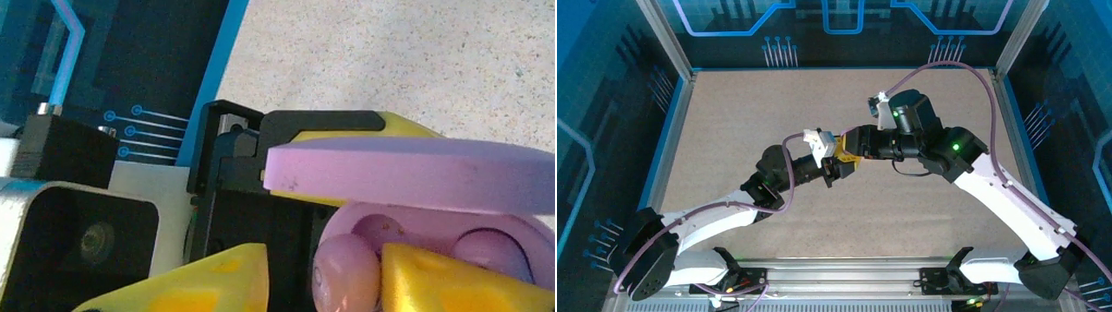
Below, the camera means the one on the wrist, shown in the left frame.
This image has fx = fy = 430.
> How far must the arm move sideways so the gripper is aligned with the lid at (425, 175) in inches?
0.6 in right.
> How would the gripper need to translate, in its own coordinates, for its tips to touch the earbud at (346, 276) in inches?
0.2 in right, 0.0 in down, 0.1 in back.
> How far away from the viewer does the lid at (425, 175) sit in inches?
2.4 in.
